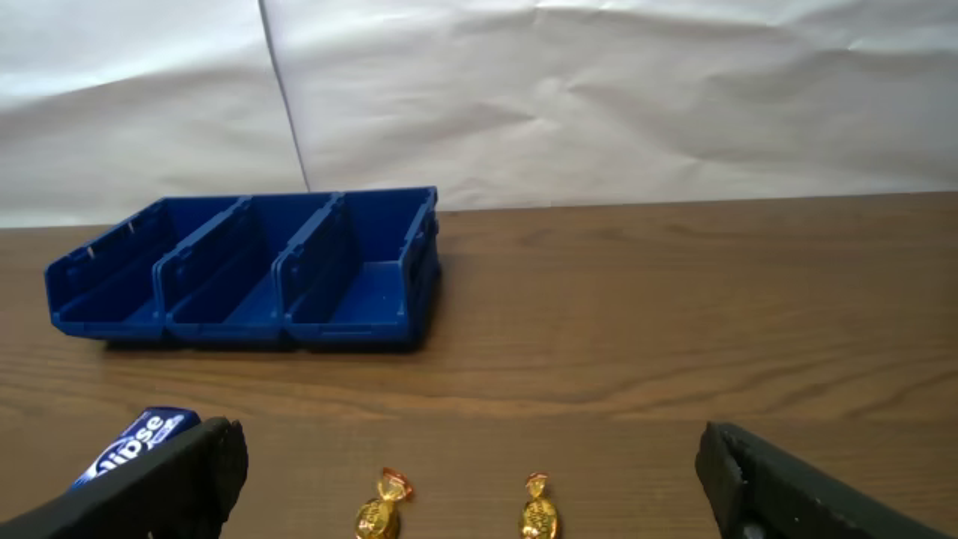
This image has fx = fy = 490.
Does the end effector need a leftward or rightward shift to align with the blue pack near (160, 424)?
left
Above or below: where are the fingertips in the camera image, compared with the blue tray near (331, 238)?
below
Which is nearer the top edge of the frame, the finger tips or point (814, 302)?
point (814, 302)
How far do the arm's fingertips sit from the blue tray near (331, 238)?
roughly 37.2 cm
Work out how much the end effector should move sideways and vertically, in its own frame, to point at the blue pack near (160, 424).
left: 20.3 cm, then down: 15.6 cm
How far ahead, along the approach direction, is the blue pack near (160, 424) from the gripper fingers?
roughly 14.9 cm
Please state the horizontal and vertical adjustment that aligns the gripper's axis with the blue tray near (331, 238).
left: 13.7 cm, then down: 10.7 cm
